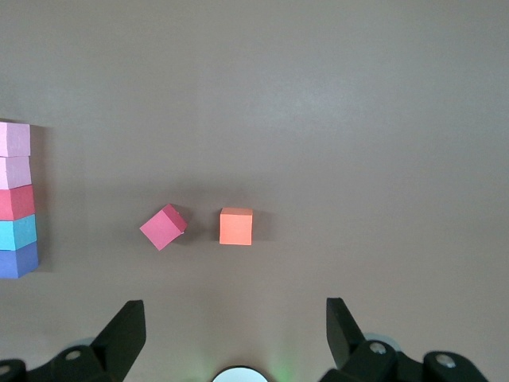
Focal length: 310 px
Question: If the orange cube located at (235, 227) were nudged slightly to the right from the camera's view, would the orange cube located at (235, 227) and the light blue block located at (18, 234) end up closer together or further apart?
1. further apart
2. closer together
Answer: 1. further apart

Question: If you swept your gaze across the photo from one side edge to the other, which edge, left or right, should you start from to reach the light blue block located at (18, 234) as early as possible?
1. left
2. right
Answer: 1. left

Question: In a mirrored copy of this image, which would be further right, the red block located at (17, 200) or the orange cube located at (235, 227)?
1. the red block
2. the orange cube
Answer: 1. the red block

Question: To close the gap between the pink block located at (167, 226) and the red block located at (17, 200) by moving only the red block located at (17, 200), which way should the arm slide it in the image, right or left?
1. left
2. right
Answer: 2. right

